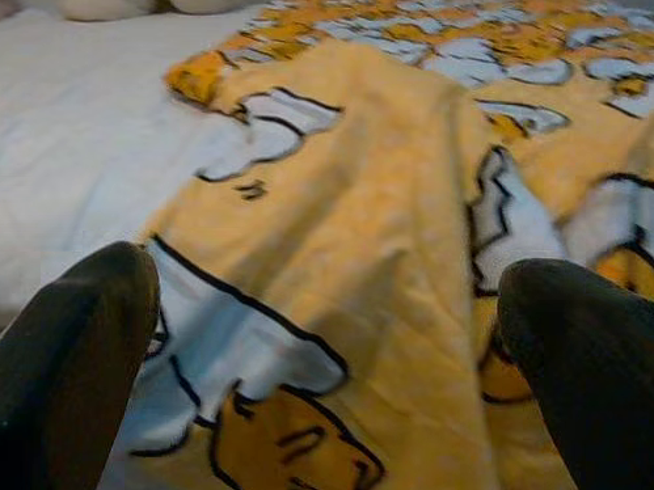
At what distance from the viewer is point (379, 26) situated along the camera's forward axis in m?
0.954

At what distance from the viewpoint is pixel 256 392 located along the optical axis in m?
0.346

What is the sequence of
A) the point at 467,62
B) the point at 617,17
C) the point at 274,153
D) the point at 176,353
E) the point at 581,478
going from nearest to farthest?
the point at 581,478 < the point at 176,353 < the point at 274,153 < the point at 467,62 < the point at 617,17

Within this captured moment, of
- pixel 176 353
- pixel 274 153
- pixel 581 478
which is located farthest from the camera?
pixel 274 153

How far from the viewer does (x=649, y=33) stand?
2.668 ft

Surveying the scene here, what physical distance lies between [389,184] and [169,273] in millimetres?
160

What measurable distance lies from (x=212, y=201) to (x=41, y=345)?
13.12 inches

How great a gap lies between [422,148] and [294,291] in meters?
0.132

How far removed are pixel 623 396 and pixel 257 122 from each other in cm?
44.6

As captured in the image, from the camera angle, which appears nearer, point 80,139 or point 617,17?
point 80,139

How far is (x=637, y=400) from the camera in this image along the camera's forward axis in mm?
70

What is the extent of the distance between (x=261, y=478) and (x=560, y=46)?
714mm

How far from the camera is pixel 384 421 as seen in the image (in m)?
0.355

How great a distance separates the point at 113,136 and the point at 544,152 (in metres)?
0.419

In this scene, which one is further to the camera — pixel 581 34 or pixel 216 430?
pixel 581 34

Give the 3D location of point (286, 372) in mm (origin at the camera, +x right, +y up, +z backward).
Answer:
(-27, -82, -345)

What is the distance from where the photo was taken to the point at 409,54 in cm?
77.2

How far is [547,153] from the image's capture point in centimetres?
39.7

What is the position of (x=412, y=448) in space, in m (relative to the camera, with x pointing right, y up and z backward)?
(0.054, -0.130, -0.348)

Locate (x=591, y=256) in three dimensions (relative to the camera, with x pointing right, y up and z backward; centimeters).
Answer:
(15.9, -0.7, -33.1)

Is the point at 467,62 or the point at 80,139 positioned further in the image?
the point at 467,62

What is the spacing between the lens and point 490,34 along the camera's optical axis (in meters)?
0.852

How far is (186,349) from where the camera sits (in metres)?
0.346
